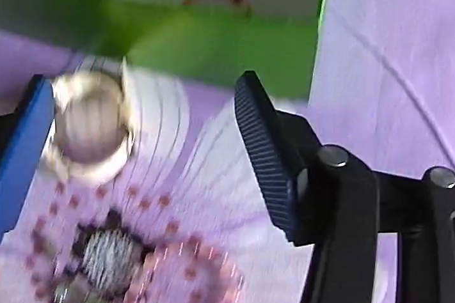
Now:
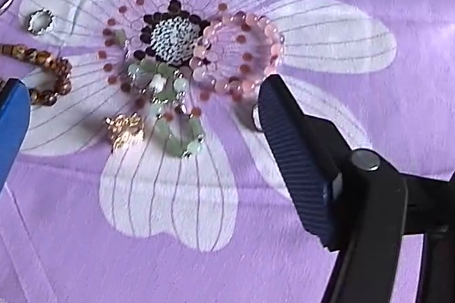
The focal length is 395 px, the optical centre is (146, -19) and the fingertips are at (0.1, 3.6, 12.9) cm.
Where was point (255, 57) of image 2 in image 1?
[204, 296]
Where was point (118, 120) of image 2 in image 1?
out of view
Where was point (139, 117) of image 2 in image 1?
out of view
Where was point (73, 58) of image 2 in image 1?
out of view
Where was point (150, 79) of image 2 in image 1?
out of view
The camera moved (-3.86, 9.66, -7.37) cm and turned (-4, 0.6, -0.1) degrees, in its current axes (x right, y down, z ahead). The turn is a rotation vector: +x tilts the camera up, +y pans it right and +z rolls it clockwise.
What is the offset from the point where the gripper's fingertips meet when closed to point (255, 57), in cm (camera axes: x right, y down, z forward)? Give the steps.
Match in image 1: (204, 296)
Lens distortion: too large to triangulate
Depth by eye ~ 22.7 cm
Right of the camera ~ 6.5 cm
Down from the camera ~ 4.6 cm
From the fingertips = (right, down, depth) - fingertips = (6.5, 4.6, 22.7) - (0.1, 3.6, 12.9) = (6.4, 1.0, 9.8) cm
Between the fingers? no
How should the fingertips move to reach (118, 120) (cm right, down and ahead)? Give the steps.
Match in image 1: out of view, so can't triangulate
Depth by eye ~ 20.9 cm
Right of the camera ~ -1.6 cm
Down from the camera ~ 7.8 cm
From the fingertips = (right, down, depth) - fingertips = (-1.6, 7.8, 20.9) - (0.1, 3.6, 12.9) = (-1.7, 4.2, 8.0) cm
Between the fingers? no
